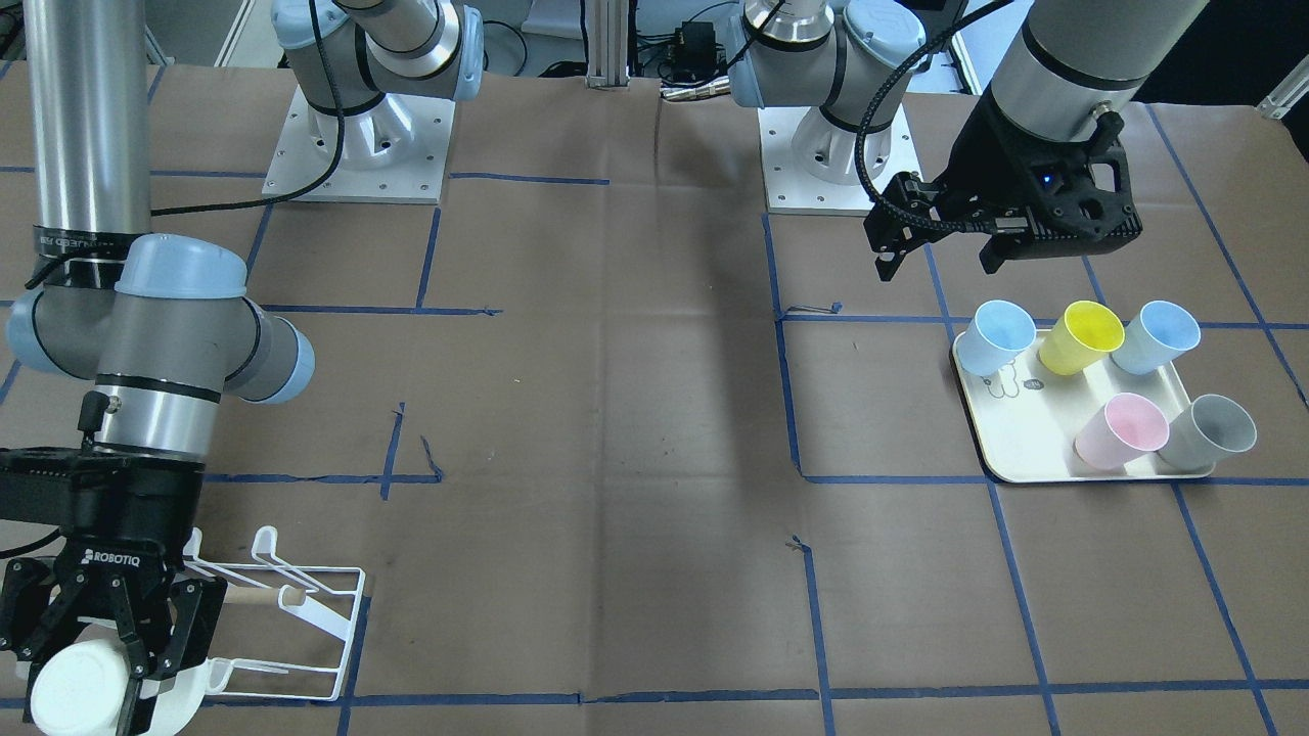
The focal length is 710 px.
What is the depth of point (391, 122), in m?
1.046
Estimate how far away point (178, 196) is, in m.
1.038
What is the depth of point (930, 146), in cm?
116.6
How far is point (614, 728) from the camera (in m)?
0.719
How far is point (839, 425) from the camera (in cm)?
90.8
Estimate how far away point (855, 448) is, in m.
0.891
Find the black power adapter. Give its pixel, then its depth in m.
(694, 40), 2.235 m
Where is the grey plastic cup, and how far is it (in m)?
(1210, 429), 0.879 m
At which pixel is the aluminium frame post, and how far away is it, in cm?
(606, 20), 109.0 cm
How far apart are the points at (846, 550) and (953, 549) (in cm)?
12.8
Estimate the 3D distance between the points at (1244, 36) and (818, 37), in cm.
172.0
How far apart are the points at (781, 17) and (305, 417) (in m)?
0.766
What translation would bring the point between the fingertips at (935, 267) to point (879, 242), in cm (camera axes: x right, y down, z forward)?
-6.5, -0.9, -6.2
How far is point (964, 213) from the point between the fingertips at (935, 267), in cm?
9.1
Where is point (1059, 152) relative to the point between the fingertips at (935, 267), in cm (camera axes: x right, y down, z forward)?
1.0, -4.4, -16.6
